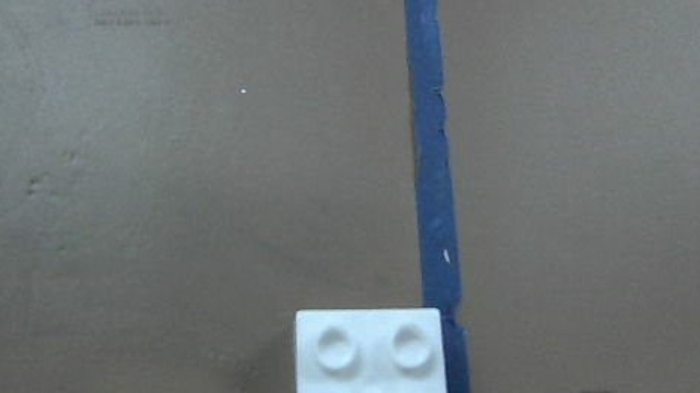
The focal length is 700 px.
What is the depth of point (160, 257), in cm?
17.4
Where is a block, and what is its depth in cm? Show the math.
Position in the image: (371, 368)
Edges: (296, 390), (444, 386)
Span in pixels = √((444 − 296)² + (390 − 386)²) = 148 px
Actual span ≈ 3.2 cm
Distance from the camera = focal length × actual span / span in pixels = 700 × 3.2 / 148 = 15.1 cm
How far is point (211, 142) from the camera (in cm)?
18.6
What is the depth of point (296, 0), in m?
0.202
